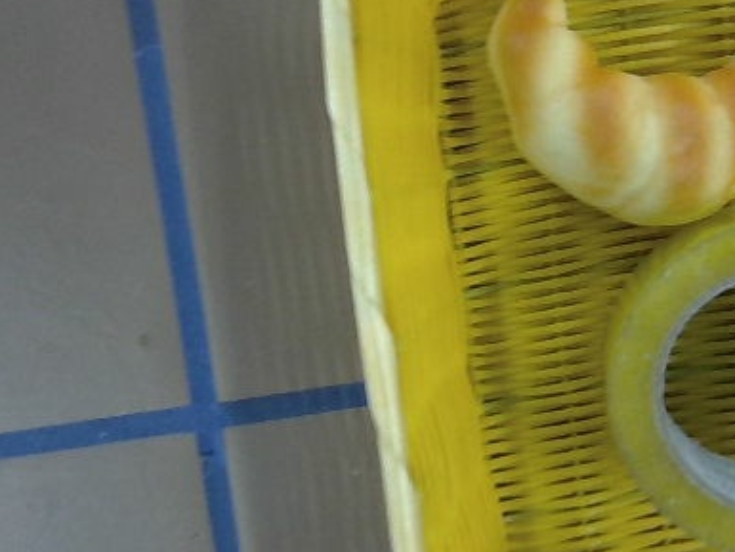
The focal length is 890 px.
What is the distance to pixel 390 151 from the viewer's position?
27.7cm

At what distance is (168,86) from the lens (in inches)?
12.59

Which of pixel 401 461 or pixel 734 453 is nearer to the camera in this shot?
pixel 401 461

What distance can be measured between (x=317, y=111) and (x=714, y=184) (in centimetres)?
14.0

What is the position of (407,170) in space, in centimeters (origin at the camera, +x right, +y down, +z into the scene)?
(1.3, -3.4, 28.9)

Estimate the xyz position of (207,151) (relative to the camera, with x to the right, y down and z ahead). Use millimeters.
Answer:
(-58, -45, 323)

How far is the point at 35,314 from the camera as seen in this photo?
0.33m

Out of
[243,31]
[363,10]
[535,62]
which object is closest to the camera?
[363,10]

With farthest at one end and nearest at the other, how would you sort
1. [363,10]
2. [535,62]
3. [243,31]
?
[243,31], [535,62], [363,10]

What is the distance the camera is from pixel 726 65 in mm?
300

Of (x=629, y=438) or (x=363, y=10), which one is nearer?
(x=363, y=10)

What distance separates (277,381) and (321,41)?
0.13 metres

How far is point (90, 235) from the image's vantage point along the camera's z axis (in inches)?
12.86

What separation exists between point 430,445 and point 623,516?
0.10 metres

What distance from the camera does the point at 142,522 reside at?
1.123 feet

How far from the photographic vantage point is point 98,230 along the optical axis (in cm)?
32.6

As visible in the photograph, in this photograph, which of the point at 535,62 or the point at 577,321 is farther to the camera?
the point at 577,321

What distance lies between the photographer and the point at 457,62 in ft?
1.04

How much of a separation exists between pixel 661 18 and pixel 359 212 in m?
0.14

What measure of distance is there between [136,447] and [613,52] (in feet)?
0.75

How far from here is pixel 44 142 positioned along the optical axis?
0.32 metres

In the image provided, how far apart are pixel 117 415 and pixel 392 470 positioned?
0.12 m

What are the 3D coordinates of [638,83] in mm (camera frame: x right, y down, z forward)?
(89, -63, 288)
